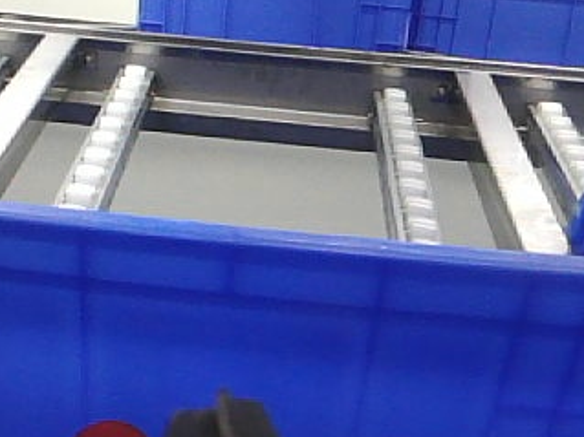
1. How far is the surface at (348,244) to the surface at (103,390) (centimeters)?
14.8 cm
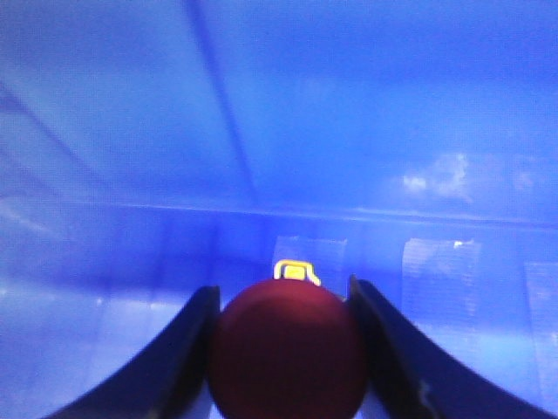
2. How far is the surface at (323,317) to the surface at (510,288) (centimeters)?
12.0 cm
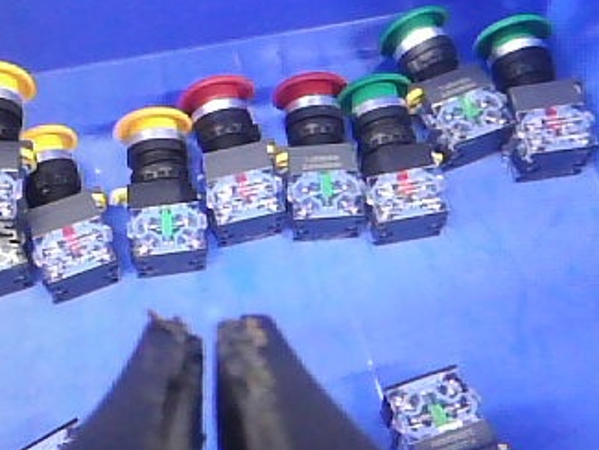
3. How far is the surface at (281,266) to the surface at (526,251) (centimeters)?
11.5 cm
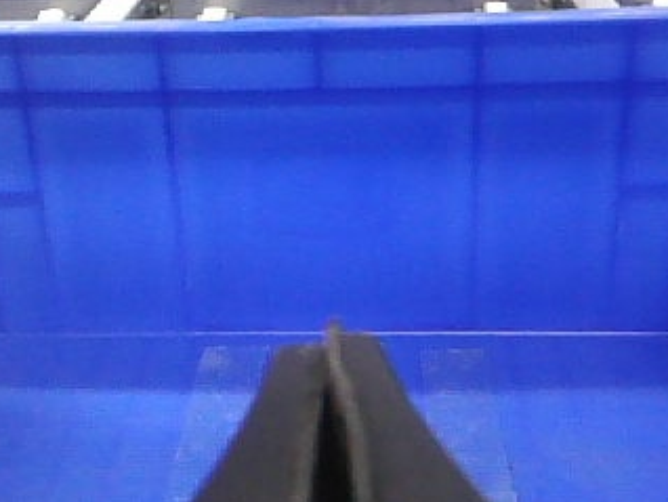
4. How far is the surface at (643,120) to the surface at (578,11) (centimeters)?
5.7 cm
